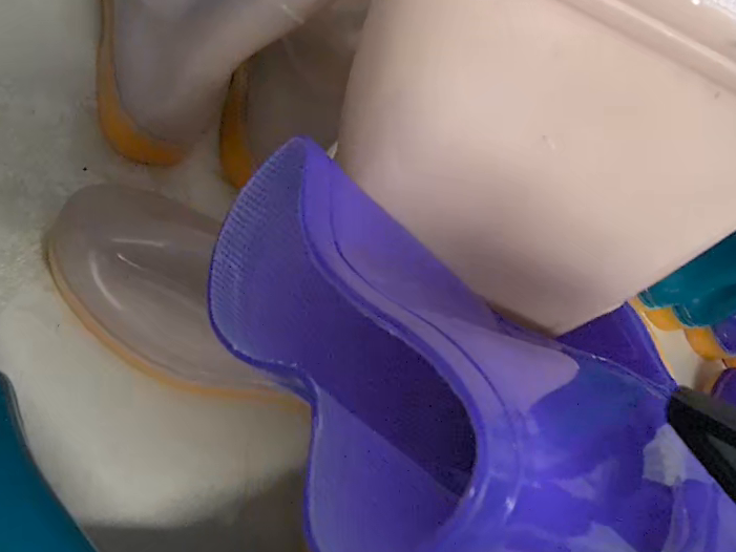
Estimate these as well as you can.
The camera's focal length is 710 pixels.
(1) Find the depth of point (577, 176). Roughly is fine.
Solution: roughly 25 cm
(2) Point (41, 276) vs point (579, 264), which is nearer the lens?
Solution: point (579, 264)
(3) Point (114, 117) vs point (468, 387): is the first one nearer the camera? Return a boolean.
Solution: false
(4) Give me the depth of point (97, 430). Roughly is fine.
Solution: roughly 35 cm
